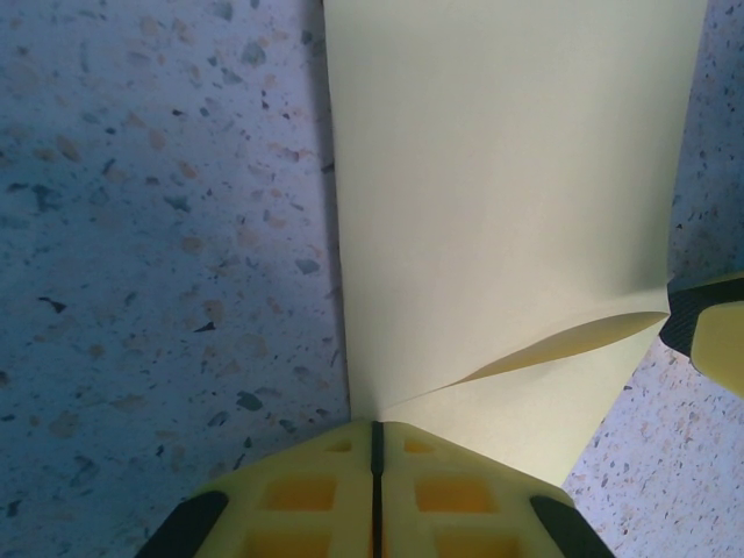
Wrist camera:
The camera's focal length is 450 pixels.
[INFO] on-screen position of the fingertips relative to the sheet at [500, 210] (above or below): below
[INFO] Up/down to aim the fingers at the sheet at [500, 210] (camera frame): up
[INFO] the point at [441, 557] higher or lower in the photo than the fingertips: lower
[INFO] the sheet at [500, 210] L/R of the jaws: right
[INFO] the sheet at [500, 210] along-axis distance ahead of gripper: 25 millimetres
